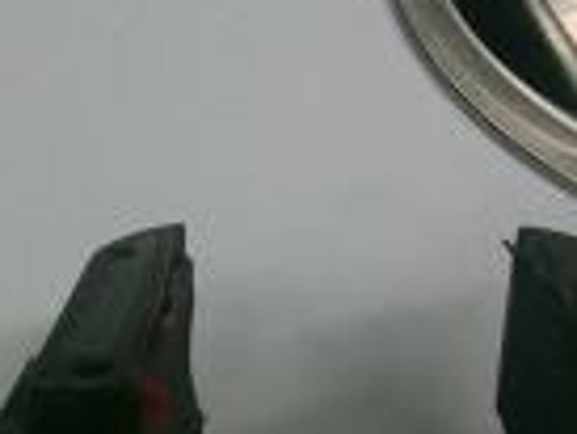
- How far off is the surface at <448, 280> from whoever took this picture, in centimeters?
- 13.4 centimeters.
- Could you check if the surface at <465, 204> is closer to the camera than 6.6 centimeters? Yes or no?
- No.
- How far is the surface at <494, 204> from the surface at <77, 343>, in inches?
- About 3.4 inches apart.
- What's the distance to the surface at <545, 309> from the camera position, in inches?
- It's about 3.4 inches away.
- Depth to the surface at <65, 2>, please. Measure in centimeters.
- Depth: 16.9 centimeters.
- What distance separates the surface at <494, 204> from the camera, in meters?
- That's 0.143 meters.
